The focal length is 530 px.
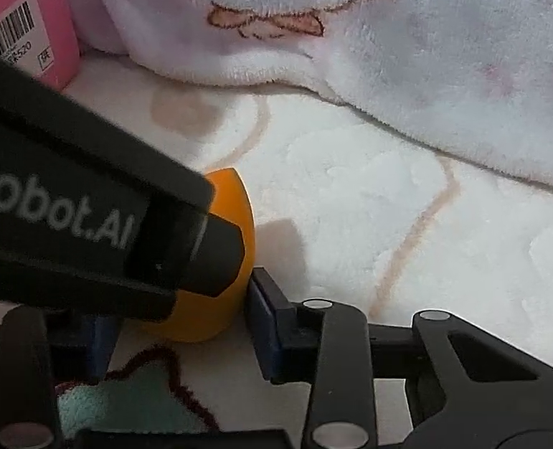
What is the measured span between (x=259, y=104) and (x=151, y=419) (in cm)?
12.1

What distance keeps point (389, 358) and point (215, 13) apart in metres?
0.145

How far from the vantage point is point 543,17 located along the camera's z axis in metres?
0.150

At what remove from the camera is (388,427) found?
0.397ft

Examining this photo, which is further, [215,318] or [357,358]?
[215,318]

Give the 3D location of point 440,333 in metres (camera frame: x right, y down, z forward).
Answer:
(0.030, 0.020, 0.093)

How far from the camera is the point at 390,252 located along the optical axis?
0.544 feet

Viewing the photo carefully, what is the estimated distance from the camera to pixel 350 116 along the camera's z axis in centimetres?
19.6

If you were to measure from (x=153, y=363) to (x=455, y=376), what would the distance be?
8.6 cm

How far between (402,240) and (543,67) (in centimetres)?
7.5

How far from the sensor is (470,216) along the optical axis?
0.571ft

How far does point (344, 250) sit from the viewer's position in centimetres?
16.5

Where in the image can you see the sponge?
(234, 200)

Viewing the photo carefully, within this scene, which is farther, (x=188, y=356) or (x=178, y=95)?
(x=178, y=95)

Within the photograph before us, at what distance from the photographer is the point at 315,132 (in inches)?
7.55

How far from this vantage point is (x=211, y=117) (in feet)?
0.637

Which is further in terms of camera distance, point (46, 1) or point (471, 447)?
point (46, 1)

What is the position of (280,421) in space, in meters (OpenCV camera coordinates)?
(0.003, 0.051, 0.133)
